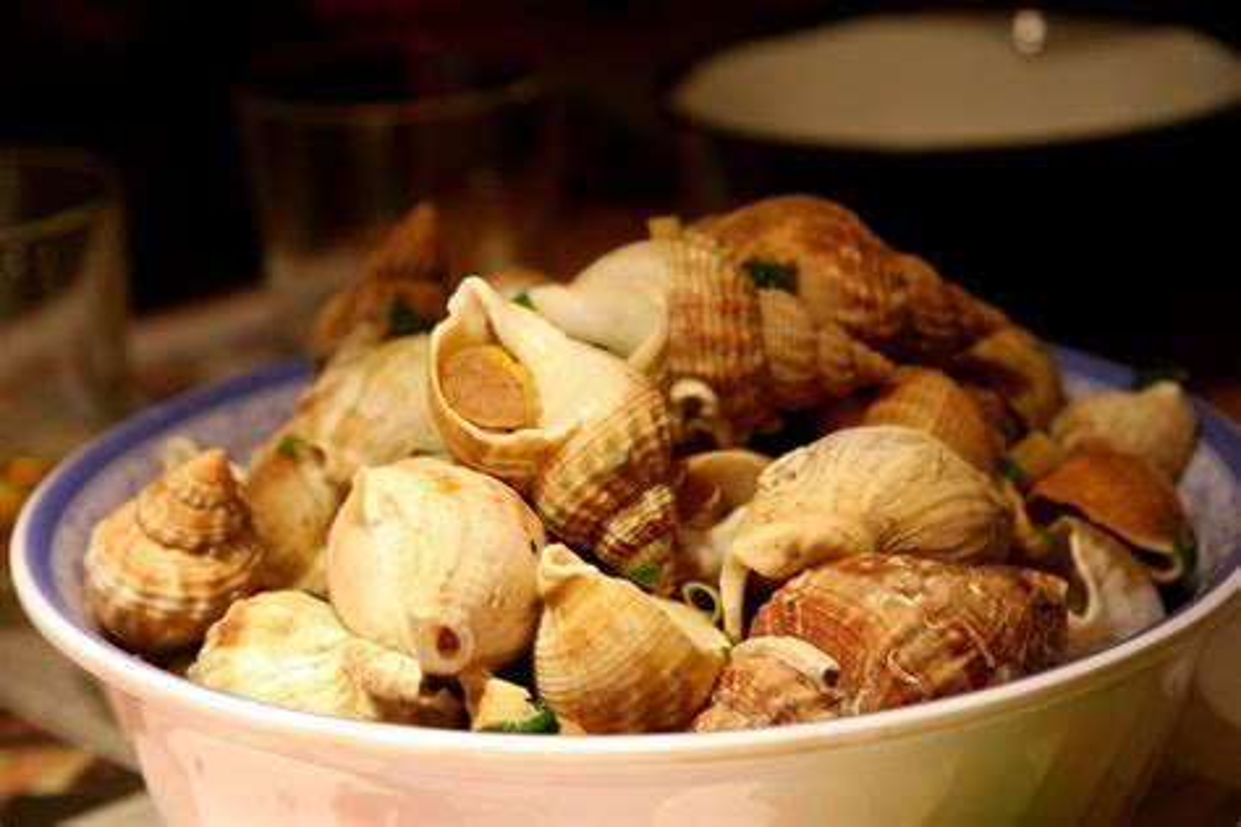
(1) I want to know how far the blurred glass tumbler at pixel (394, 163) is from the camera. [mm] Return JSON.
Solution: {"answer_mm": 866}
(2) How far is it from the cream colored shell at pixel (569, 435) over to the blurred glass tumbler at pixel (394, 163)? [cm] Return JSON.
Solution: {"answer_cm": 40.4}
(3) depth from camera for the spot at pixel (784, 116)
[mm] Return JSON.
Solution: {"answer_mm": 805}
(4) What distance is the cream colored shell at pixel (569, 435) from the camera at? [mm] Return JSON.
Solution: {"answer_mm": 475}
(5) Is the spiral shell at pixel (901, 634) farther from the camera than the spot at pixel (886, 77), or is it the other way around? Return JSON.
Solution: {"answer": "spot at pixel (886, 77)"}
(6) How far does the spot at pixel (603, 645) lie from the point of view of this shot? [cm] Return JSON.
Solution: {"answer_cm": 45.3}
